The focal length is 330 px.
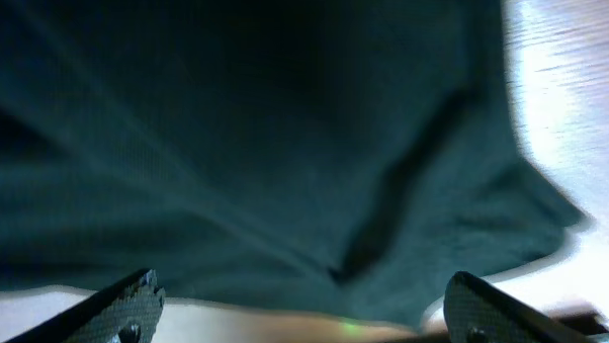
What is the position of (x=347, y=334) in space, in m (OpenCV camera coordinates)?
(0.033, 0.125, 0.253)

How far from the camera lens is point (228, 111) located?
0.107m

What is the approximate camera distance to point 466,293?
3.32 inches

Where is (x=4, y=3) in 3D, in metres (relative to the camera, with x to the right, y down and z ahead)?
(-0.075, -0.042, 0.081)

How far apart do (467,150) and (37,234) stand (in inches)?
7.17

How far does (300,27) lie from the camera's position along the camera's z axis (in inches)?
3.61

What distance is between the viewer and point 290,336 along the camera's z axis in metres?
0.244

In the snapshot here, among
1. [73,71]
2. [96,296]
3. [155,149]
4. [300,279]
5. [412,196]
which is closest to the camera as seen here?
[96,296]

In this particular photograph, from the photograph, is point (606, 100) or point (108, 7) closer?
point (108, 7)

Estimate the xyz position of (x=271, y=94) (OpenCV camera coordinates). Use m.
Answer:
(-0.011, -0.025, 0.105)

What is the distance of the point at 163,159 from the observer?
116 mm

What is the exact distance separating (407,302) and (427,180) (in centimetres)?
11.3

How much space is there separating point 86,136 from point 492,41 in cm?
13.4

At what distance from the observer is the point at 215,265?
0.553 ft

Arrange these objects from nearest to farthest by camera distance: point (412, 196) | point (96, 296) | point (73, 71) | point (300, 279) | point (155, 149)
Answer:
1. point (96, 296)
2. point (73, 71)
3. point (155, 149)
4. point (412, 196)
5. point (300, 279)

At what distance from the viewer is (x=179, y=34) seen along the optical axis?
90 millimetres

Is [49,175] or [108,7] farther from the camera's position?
[49,175]

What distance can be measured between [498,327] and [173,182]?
0.110m

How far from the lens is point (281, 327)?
0.233 meters

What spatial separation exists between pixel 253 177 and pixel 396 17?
0.074 meters

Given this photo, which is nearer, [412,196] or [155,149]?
[155,149]

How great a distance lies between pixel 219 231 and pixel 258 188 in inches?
1.33

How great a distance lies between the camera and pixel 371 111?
112 mm
